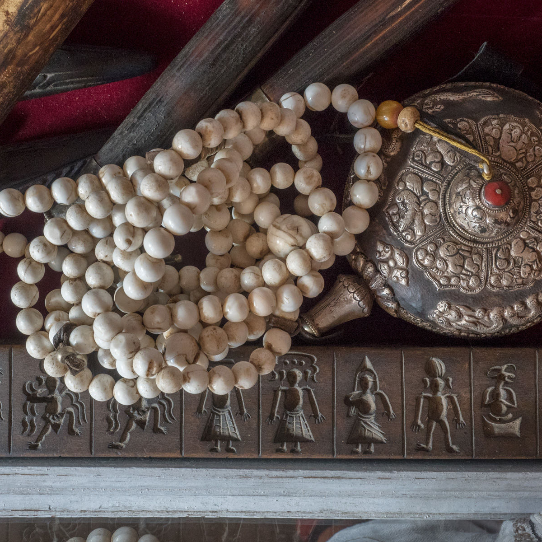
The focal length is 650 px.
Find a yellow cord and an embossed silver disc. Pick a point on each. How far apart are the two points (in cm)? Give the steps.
Yellow cord: at (459, 145), depth ≈ 23.1 cm
Embossed silver disc: at (477, 219), depth ≈ 23.1 cm
Difference in the image plane ≈ 2.7 cm
Depth difference = 23.1 - 23.1 = 0.0 cm
Distance = √(difference in the image plane² + depth difference²) = √(2.7² + 0.0²) = 2.7 cm
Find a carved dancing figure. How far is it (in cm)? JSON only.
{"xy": [437, 406], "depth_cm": 26.2}
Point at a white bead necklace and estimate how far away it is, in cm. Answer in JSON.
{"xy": [149, 224], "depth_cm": 22.4}
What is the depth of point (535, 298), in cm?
24.2
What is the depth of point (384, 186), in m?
0.248
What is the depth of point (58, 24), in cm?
22.7
